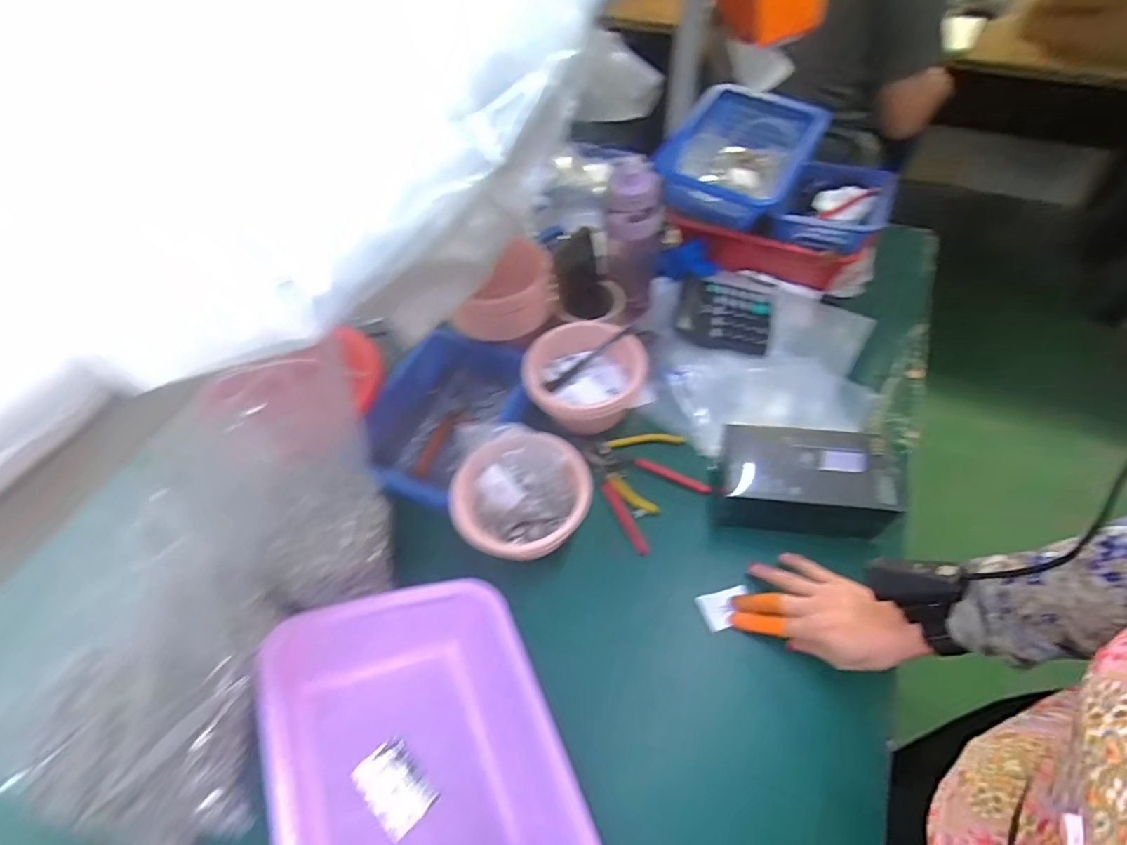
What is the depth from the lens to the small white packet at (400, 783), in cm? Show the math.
Opposite edges: (371, 752), (418, 822)
True size across the view: about 7.5 cm
Apparent size = sqrt((418 - 371)^2 + (822 - 752)^2) = 84 px
Focal length: about 540 px
Depth = focal length * true size / apparent size = 540 * 7.5 / 84 = 48.2 cm
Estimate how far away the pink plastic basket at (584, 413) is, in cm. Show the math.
Opposite edges: (520, 376), (647, 376)
True size across the view: about 17.4 cm
Apparent size = 647 - 520 = 127 px
Depth = focal length * true size / apparent size = 540 * 17.4 / 127 = 74.0 cm
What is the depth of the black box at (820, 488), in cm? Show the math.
Opposite edges: (713, 476), (905, 491)
True size across the view: about 23.0 cm
Apparent size = sqrt((905 - 713)^2 + (491 - 476)^2) = 193 px
Depth = focal length * true size / apparent size = 540 * 23.0 / 193 = 64.4 cm
